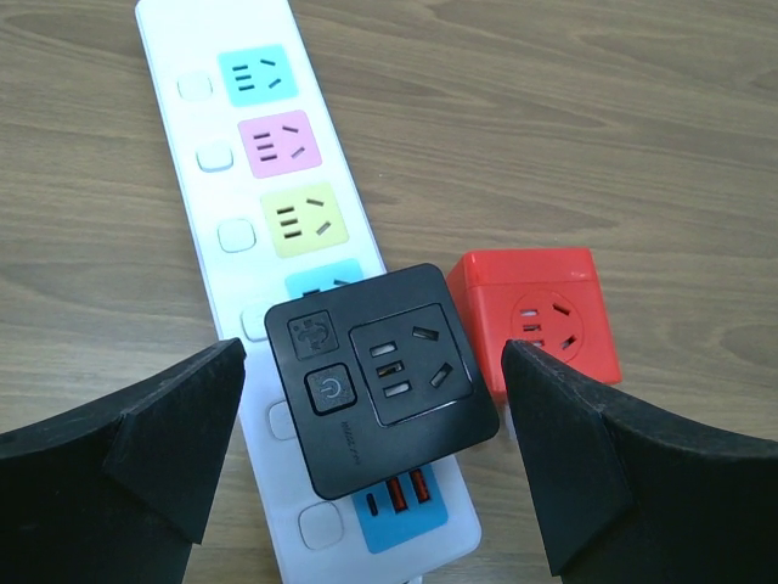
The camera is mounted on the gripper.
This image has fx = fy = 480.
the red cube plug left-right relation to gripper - right
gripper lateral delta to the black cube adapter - right: 4 millimetres
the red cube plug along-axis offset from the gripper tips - 39 millimetres
